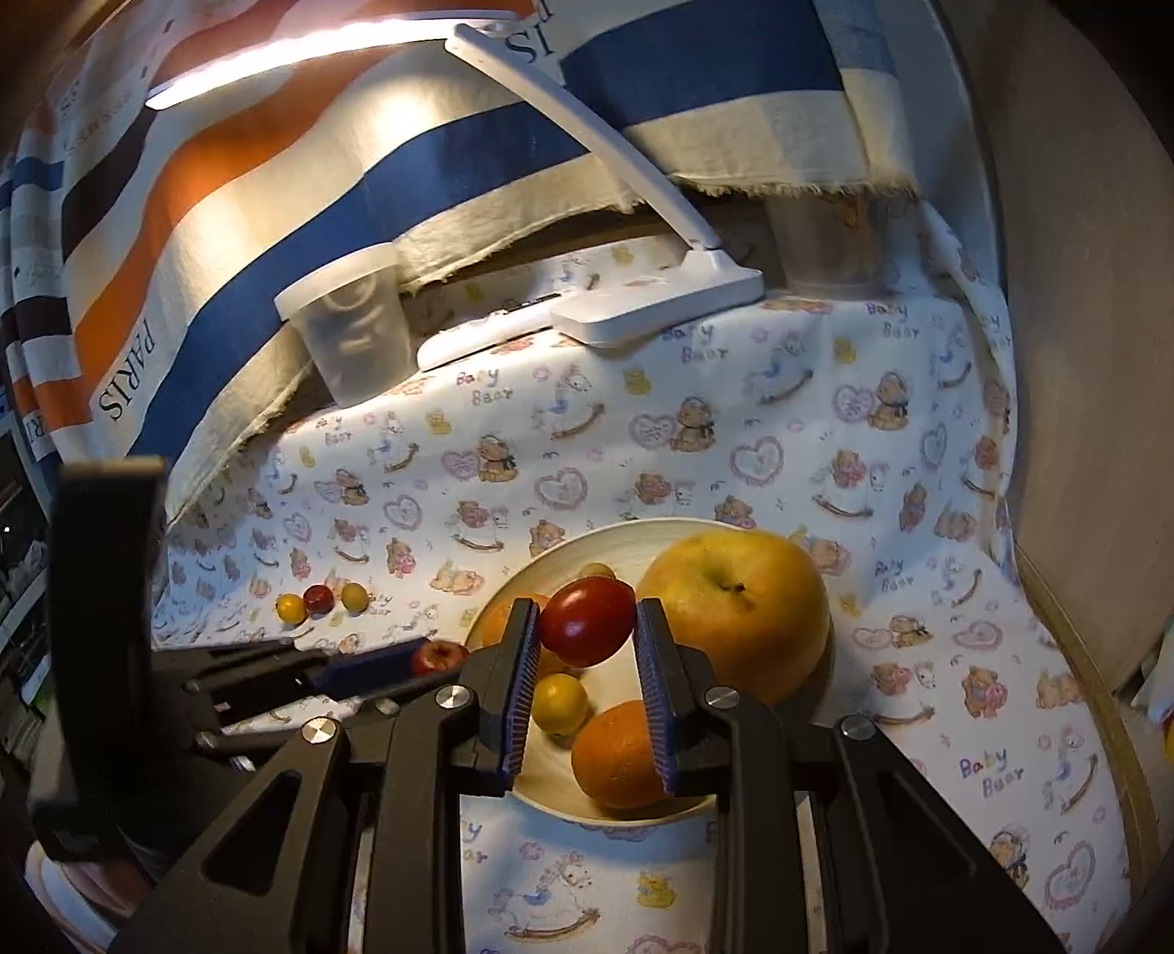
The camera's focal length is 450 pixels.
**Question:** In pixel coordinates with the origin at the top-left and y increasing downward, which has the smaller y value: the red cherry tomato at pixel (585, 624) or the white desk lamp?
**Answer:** the white desk lamp

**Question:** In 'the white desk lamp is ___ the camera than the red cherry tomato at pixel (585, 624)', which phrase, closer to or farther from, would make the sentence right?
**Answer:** farther from

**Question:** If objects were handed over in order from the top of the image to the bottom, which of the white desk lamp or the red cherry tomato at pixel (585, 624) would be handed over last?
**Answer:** the red cherry tomato

